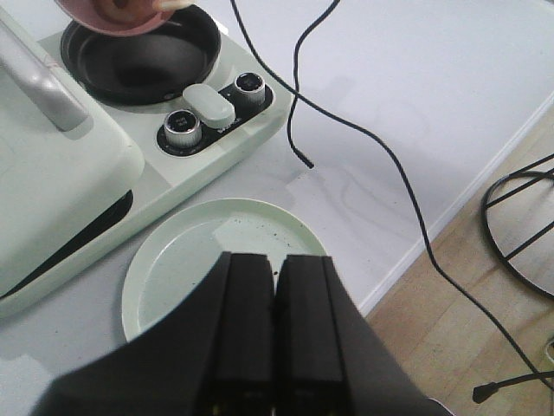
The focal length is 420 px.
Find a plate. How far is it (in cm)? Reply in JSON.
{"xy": [177, 255], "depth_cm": 40.0}
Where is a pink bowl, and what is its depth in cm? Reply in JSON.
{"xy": [116, 19], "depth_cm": 38.4}
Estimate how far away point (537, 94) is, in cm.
56.7
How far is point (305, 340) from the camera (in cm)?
7.9
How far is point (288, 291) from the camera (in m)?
0.10
